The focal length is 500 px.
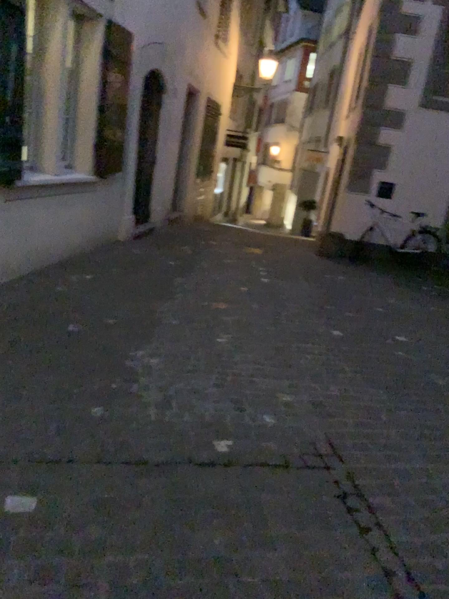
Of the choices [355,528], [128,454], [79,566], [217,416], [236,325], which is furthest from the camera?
[236,325]

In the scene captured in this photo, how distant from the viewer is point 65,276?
4.86 meters

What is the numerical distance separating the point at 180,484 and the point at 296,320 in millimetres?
2791

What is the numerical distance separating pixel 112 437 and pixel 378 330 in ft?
10.0

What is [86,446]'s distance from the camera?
2266 millimetres

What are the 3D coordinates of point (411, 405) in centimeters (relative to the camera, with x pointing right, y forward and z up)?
(121, 321, -72)

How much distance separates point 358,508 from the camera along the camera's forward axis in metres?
2.17

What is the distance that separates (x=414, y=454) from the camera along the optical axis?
2.64 meters

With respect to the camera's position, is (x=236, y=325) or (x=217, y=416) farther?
(x=236, y=325)

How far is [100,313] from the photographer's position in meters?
4.05

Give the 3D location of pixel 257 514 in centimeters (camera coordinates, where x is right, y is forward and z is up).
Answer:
(14, 202, -90)

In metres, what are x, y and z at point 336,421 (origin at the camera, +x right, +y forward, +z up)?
(0.66, 2.92, -0.75)

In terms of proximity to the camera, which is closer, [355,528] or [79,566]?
[79,566]

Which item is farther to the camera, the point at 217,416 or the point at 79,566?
the point at 217,416

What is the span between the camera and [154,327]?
13.0ft

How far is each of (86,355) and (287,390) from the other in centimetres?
132

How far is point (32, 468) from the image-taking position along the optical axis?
2.07 meters

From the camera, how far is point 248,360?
3617mm

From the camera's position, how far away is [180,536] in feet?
6.01

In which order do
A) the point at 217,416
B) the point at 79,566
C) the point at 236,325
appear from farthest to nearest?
the point at 236,325
the point at 217,416
the point at 79,566

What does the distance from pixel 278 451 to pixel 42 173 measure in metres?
3.68

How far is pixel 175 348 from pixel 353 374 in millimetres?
1296

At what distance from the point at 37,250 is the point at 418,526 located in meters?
4.03
